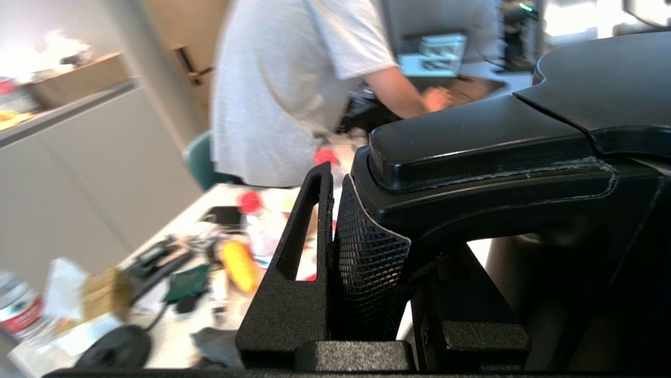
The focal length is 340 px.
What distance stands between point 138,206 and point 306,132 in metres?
1.381

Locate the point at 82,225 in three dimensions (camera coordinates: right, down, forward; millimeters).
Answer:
(-1196, 149, 1589)

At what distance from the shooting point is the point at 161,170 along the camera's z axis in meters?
1.965

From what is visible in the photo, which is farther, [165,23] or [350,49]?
[165,23]

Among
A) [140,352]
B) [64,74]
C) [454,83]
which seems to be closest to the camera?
[140,352]

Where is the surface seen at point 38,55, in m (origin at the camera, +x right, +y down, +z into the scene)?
(-1.425, -0.661, 1.611)

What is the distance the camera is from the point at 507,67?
51.41 inches

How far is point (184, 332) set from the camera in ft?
1.969

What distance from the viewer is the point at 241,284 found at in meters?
0.629

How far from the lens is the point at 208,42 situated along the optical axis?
7.665ft

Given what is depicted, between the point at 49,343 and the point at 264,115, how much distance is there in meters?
0.627

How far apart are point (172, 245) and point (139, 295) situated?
0.489ft

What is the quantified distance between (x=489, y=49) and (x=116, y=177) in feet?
6.119

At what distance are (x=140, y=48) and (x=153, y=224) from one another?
1.013 meters

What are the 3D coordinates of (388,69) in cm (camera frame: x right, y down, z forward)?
(11.9, -28.6, 78.0)

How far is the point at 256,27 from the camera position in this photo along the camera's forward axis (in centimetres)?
76.1

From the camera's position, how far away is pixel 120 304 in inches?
25.67

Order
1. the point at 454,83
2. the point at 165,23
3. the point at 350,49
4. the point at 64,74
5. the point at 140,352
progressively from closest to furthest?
the point at 140,352 → the point at 350,49 → the point at 454,83 → the point at 64,74 → the point at 165,23

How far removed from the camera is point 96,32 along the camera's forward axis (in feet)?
5.844

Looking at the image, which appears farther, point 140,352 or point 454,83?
point 454,83

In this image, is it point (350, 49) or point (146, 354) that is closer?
point (146, 354)

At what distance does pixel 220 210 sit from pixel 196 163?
28.21 inches

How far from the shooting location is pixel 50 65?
1.633 m
